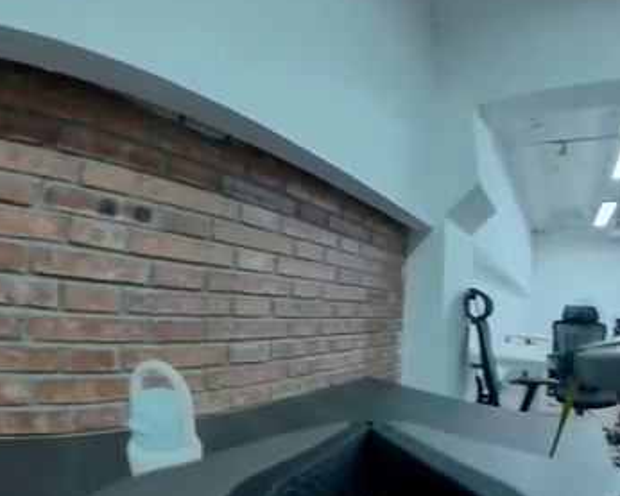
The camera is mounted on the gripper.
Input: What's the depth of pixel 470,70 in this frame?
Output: 1.21 m
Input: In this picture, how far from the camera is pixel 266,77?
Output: 0.61 m
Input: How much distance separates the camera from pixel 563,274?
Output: 3.36 m
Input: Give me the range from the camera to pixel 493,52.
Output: 1.13 m
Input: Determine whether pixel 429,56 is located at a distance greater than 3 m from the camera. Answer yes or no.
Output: No
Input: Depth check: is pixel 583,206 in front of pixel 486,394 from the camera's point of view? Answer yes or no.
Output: No
